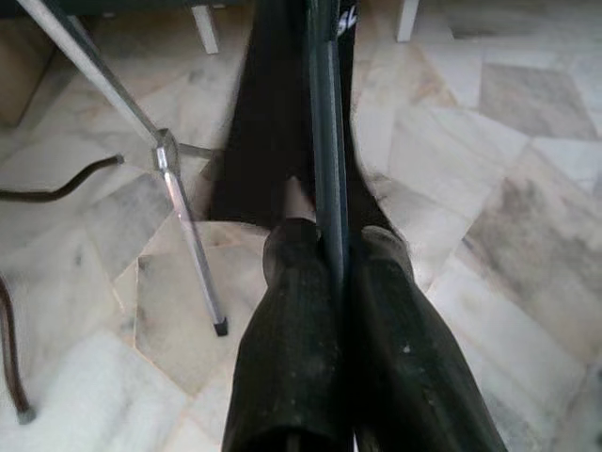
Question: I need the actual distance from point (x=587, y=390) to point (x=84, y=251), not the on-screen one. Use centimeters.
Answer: about 107.3 centimeters

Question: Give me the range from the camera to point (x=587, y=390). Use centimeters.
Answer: about 69.0 centimeters

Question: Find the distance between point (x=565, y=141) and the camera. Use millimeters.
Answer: about 948 millimeters

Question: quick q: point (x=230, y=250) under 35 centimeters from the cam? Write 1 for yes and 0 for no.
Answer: 0

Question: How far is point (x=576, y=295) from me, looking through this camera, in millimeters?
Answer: about 773 millimeters

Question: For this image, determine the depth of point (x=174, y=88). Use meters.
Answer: about 1.119 meters

